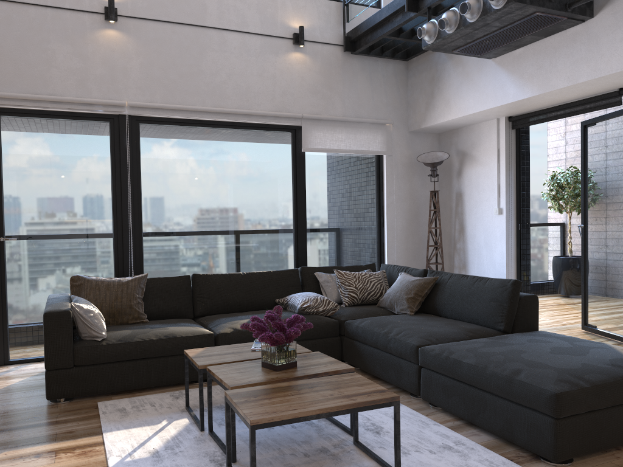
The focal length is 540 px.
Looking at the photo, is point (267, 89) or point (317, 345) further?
point (267, 89)

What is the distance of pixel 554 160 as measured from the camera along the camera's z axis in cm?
841

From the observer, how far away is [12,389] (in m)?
3.66

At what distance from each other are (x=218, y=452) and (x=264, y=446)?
0.23 meters

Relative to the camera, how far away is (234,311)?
4.45 metres

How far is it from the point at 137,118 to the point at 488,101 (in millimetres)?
3046

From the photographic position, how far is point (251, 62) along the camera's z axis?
5.04m

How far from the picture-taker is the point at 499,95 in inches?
179

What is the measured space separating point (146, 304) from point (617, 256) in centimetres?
410

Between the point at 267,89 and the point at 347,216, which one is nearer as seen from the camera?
the point at 267,89

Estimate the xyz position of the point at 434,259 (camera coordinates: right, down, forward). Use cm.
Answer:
(135, 19, 595)

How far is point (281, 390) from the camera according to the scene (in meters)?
2.37

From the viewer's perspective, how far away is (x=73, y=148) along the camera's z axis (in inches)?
178

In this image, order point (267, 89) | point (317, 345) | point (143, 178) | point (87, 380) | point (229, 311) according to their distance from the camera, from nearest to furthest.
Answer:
1. point (87, 380)
2. point (317, 345)
3. point (229, 311)
4. point (143, 178)
5. point (267, 89)

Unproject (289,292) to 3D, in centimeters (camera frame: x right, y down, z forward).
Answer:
(-19, 44, 467)

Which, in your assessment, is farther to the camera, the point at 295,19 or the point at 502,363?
the point at 295,19

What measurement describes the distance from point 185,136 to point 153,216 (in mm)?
777

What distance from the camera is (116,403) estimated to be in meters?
3.30

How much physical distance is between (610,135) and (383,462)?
3.98 m

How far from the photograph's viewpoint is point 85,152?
455 cm

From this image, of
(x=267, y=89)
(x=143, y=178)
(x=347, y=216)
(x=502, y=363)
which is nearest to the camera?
(x=502, y=363)

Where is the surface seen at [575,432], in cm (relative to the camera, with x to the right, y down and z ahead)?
(115, 83, 235)

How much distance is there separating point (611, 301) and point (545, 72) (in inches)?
87.6
